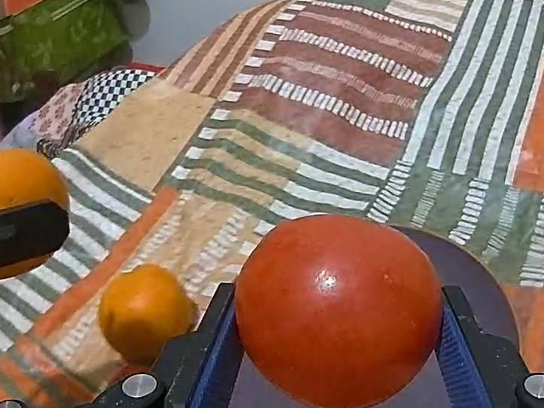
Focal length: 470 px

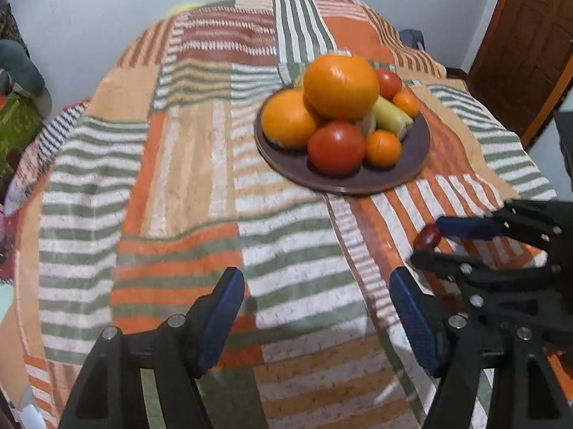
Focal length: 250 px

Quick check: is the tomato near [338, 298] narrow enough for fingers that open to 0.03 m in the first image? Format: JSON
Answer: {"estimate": false}
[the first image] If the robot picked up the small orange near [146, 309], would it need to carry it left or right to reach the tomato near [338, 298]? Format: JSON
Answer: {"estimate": "right"}
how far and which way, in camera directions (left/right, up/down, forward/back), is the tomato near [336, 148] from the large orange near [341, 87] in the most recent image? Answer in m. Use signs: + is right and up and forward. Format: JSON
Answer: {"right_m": -0.003, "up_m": -0.046, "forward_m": 0.019}
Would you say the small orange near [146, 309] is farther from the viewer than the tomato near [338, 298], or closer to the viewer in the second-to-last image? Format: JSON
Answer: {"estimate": "farther"}
